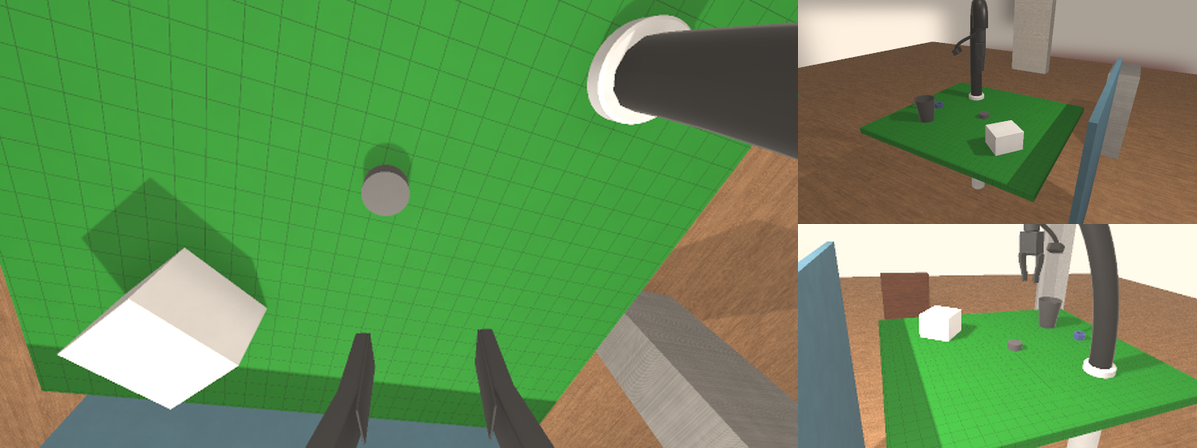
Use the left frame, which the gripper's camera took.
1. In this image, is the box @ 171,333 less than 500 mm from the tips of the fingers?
yep
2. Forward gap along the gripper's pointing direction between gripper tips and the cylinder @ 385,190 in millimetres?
193 mm
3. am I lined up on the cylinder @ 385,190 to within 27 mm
nope
